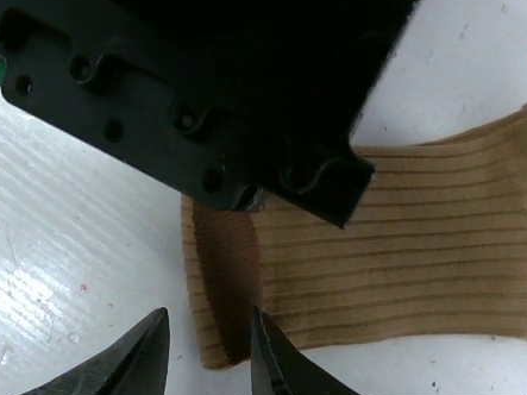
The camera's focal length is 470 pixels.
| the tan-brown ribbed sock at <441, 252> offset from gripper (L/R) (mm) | 91 right |
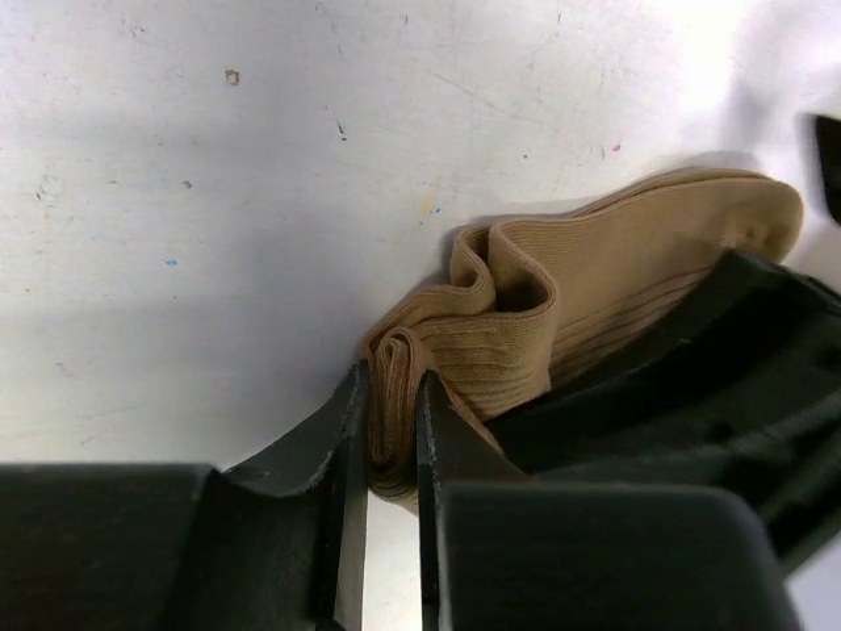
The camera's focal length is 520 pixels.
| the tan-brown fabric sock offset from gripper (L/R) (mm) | 43 right |
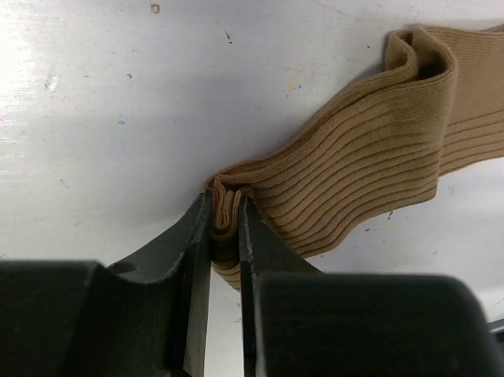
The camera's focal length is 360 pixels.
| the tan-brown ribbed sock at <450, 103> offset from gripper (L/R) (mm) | 94 right |
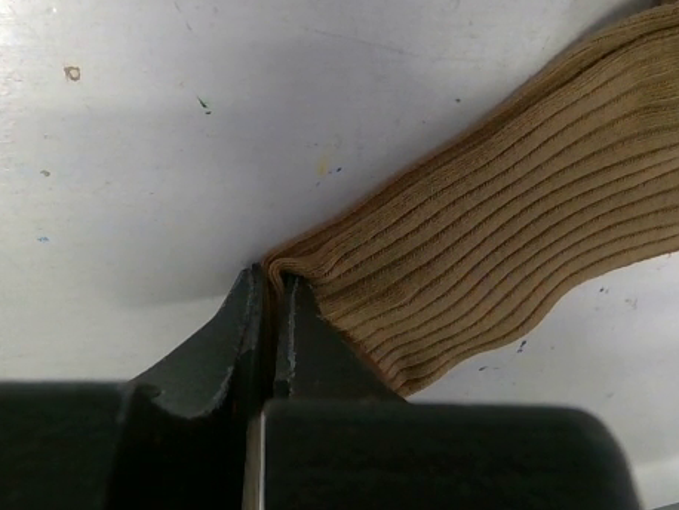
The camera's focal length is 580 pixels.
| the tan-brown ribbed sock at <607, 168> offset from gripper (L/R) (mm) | 83 right |
